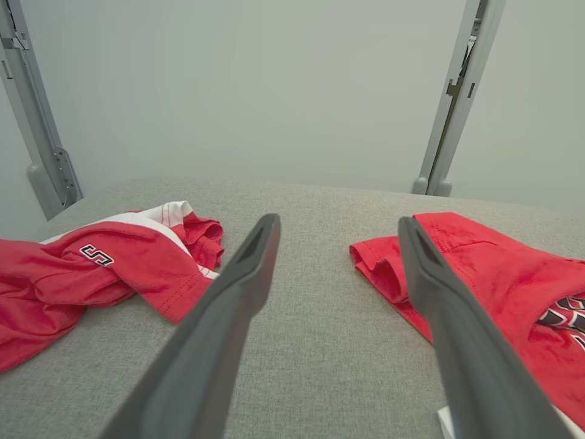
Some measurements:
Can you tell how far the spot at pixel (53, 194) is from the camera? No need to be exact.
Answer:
785mm
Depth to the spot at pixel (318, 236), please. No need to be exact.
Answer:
332mm
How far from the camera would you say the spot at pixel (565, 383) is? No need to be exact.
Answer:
186mm
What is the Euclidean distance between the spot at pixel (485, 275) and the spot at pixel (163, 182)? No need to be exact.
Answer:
423mm
